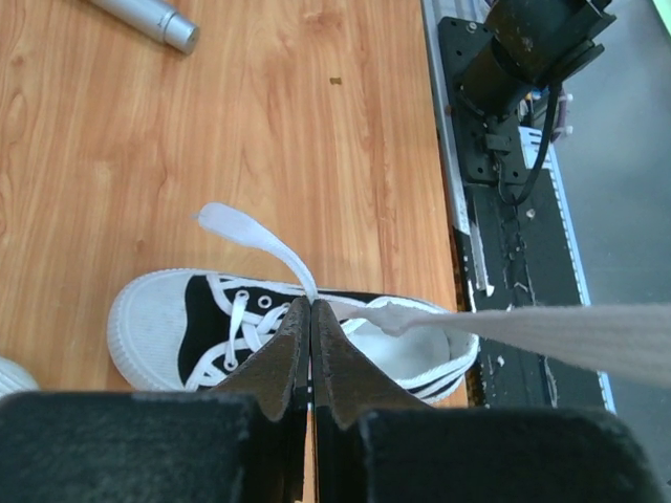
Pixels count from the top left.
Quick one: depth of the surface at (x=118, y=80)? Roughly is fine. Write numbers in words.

three hundred sixty-nine millimetres

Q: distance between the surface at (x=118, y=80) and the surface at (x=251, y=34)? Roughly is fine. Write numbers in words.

one hundred thirty-one millimetres

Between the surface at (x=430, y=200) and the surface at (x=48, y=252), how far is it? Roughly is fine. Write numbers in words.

three hundred fifteen millimetres

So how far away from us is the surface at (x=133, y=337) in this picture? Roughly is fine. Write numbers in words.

two hundred seventy-one millimetres

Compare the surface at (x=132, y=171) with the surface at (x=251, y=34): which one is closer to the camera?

the surface at (x=132, y=171)

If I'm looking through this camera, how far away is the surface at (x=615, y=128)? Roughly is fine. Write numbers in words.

five hundred thirty-three millimetres

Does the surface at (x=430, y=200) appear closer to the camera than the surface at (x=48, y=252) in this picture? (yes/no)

no

